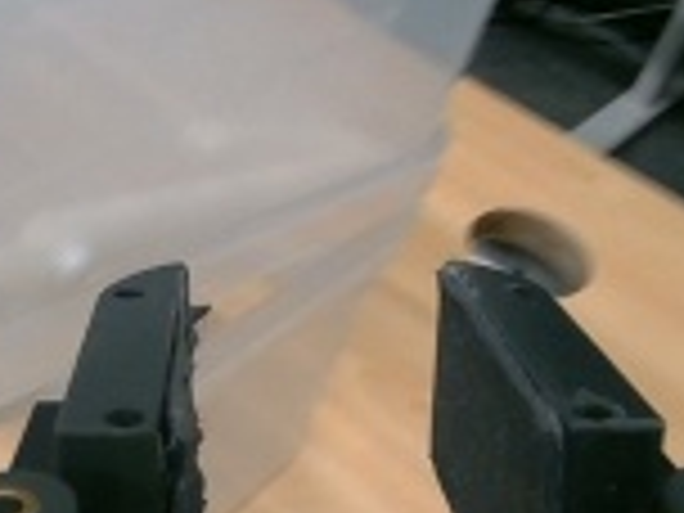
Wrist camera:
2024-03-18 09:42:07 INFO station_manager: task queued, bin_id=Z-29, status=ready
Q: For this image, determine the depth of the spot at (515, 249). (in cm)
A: 40.1 centimeters
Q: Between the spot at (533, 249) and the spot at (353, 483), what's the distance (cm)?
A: 14.6 centimeters
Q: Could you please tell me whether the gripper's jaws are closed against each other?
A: No, there is an open gap between the two jaws.
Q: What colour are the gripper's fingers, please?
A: Black.
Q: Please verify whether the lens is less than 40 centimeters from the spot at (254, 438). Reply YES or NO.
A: YES
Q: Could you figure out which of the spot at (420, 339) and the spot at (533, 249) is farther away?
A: the spot at (533, 249)
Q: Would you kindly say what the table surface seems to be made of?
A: It seems to be made of wood or a wood-look laminate.
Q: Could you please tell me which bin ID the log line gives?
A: Z-29
